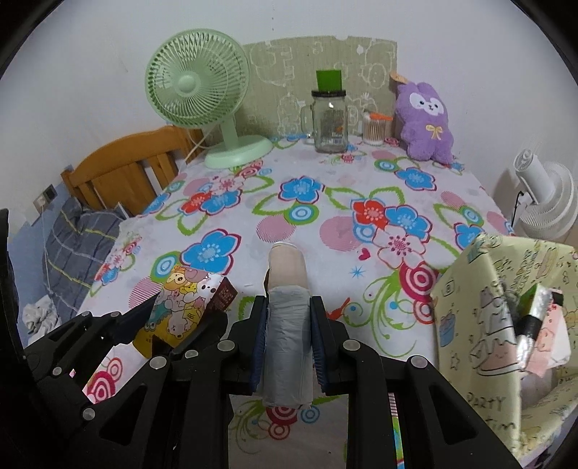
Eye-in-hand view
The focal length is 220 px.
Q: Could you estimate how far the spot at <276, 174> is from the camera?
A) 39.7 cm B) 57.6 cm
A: A
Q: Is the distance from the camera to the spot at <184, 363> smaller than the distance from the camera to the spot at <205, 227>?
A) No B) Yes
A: B
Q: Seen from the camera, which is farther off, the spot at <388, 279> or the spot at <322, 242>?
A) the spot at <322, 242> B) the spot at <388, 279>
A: A
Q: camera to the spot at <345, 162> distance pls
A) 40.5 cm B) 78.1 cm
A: A
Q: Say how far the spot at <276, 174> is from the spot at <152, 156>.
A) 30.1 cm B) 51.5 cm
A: B
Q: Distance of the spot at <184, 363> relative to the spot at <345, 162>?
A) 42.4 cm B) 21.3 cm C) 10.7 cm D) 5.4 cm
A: A
